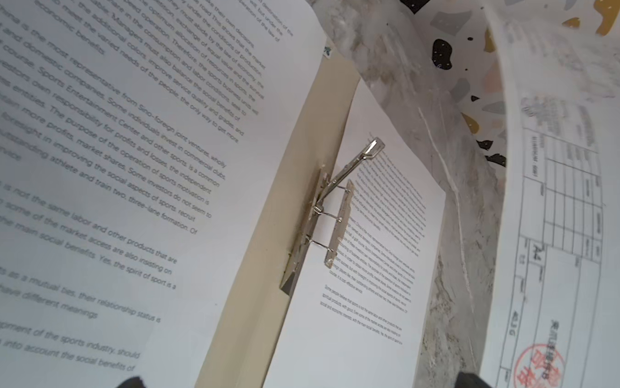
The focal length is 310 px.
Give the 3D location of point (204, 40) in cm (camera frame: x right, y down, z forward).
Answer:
(-6.7, -9.0, 20.2)

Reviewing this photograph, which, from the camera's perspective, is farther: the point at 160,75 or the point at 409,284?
the point at 409,284

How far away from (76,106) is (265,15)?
0.467ft

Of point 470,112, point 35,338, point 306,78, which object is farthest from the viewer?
point 470,112

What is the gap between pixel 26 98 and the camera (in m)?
0.139

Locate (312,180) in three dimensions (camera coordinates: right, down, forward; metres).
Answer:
(0.002, -0.009, 0.254)

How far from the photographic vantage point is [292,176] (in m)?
0.241

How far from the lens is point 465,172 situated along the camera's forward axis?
18.94 inches

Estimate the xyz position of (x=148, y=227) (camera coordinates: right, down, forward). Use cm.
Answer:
(-9.0, 1.8, 16.8)

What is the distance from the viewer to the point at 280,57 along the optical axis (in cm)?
24.1

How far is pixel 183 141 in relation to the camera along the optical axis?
0.611 feet

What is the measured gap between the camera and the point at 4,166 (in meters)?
0.132

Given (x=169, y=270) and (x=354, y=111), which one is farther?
(x=354, y=111)

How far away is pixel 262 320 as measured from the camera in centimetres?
21.0

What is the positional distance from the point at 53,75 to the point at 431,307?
408 millimetres

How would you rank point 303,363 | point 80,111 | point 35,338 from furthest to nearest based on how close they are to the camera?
point 303,363
point 80,111
point 35,338

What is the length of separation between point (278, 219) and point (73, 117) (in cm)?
13.2

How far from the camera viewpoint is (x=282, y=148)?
237 millimetres

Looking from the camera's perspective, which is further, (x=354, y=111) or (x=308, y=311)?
(x=354, y=111)

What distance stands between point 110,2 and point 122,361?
17.5 cm

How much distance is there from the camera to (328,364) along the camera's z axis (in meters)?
0.251

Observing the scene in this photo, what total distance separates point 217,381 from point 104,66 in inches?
7.06

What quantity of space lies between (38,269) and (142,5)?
140mm
